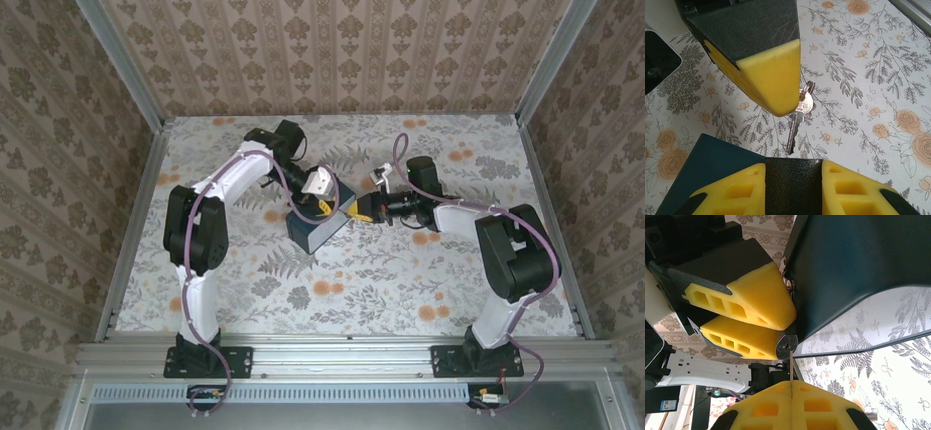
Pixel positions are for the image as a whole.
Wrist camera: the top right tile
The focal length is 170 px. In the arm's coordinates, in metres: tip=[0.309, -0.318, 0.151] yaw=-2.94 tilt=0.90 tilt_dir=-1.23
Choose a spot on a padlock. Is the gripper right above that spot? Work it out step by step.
Padlock: at (792, 184)
Spot straight below the gripper: (792, 171)
Error right in the picture ≈ 0.001 m
Error up in the picture ≈ -0.006 m
Picture right, in the arm's axes = (cos(yaw), sin(yaw)) = (cos(-2.94), sin(-2.94)) = (-0.980, -0.200)
Picture up, in the arm's axes = (-sin(yaw), cos(yaw)) = (0.200, -0.980)
Move = error right × picture right + error up × picture up = 0.001 × (-0.980, -0.200) + (-0.006) × (0.200, -0.980) = (-0.002, 0.006) m
Target = tip + move = (0.309, -0.318) + (-0.002, 0.006) = (0.307, -0.312) m
Length of the move = √((-0.002)² + 0.006²) = 0.006 m
Lined up (within 0.02 m)? 0.006 < 0.02, so yes
